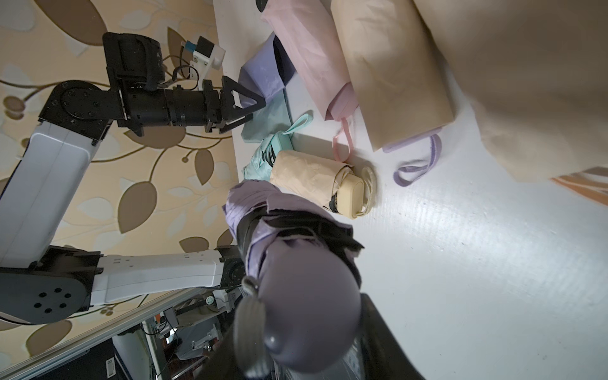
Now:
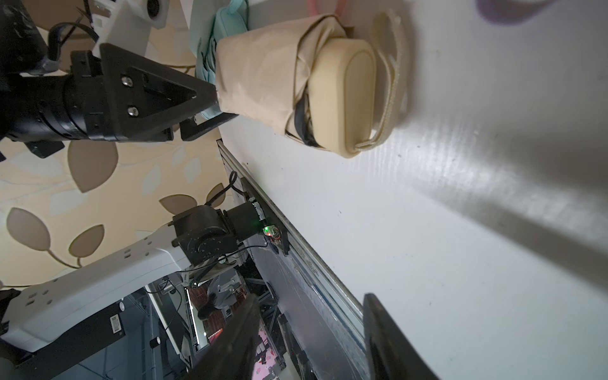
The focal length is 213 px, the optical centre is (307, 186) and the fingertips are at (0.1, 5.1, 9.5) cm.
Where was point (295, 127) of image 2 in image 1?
[329, 205]
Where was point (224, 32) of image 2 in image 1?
[280, 146]
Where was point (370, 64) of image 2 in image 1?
[362, 187]
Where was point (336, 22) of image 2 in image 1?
[349, 168]
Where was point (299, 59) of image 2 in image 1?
[335, 182]
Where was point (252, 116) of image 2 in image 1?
[305, 195]
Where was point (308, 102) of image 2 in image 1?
[336, 196]
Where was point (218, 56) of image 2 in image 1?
[277, 158]
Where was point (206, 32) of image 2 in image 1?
[266, 143]
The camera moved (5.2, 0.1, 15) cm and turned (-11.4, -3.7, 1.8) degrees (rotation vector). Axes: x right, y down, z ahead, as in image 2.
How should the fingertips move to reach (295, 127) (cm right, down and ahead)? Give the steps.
Same point in image 1: (329, 205)
Lens distortion: small
Corrected for the turn = (329, 205) rotated by (11.4, 3.7, -1.8) degrees = (343, 162)
Disparity in x = 343 - 295 = 48 px
Pixels from centre = 343 - 307 = 36 px
Depth = (focal length × move right - pixels from centre × move ahead) / disparity = (213 × 5.2 - 36 × 15) / 48 = (1107.6 - 540) / 48 = 567.6 / 48 = 11.8 cm
Right of the camera ≈ -0.7 cm
Down from the camera ≈ -3.1 cm
From the fingertips = (right, down, depth) - fingertips = (-0.7, -3.1, 11.8) - (0.1, 5.1, 9.5) = (-0.8, -8.2, 2.3) cm
Would the fingertips close on that exact spot? no
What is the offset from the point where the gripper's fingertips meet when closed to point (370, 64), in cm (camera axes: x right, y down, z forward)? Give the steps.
Same point in image 1: (362, 187)
Lens distortion: small, but non-square pixels can throw off triangulation
Depth by eye ≈ 9.9 cm
Right of the camera ≈ 2.9 cm
Down from the camera ≈ -5.3 cm
From the fingertips = (right, down, depth) - fingertips = (2.9, -5.3, 9.9) - (0.1, 5.1, 9.5) = (2.8, -10.4, 0.4) cm
Would the fingertips close on that exact spot? no
